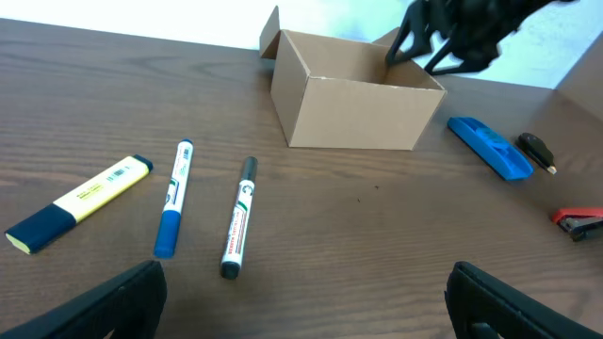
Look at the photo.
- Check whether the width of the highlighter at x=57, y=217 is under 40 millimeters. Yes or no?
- Yes
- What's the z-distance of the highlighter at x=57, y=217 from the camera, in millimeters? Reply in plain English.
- Looking through the camera, the highlighter at x=57, y=217 is about 231 millimeters away.
